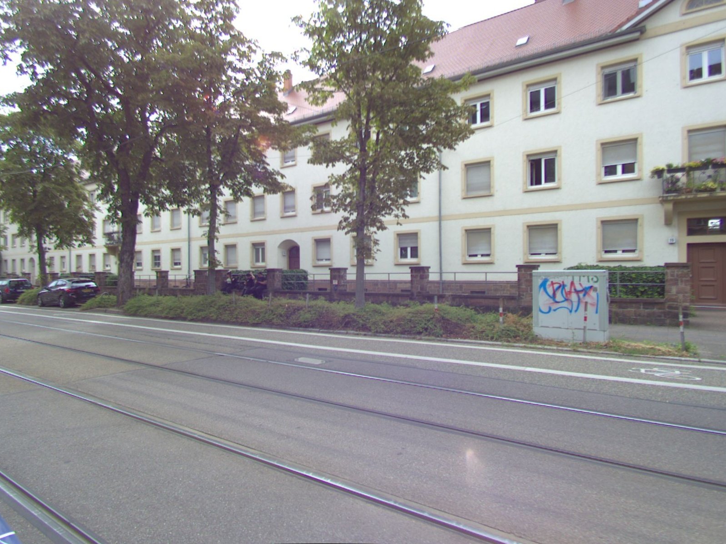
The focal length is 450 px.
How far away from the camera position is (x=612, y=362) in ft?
26.0

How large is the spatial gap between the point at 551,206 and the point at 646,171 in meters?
3.35

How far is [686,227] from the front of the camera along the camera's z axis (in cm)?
1708

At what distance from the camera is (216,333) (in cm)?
1181

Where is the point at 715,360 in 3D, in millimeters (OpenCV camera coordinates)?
(6018, 1470, 8278)

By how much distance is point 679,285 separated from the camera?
1216 cm

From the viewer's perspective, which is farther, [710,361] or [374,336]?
[374,336]

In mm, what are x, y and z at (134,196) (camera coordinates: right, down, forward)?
(-10065, -3204, 19133)

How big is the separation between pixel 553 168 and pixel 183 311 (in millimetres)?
19117

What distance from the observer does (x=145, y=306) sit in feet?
56.5

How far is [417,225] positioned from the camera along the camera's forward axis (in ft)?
74.6

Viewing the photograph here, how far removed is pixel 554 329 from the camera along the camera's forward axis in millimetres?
10184

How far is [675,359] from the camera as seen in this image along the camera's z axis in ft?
27.8

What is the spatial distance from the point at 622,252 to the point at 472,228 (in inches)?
232

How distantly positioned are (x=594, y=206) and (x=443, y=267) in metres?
6.69

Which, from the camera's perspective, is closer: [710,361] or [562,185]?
[710,361]

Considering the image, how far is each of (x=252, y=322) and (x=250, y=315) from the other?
0.41m

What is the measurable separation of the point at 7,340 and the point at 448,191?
17.9 m

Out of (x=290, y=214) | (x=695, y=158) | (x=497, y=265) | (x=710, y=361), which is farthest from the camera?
(x=290, y=214)

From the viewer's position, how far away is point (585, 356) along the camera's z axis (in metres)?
8.64

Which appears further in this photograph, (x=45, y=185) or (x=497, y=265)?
(x=45, y=185)

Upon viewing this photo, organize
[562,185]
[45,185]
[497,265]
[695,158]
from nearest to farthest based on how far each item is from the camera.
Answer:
[695,158]
[562,185]
[497,265]
[45,185]

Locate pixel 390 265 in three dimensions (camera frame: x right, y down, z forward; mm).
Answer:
(1367, -342, 23608)
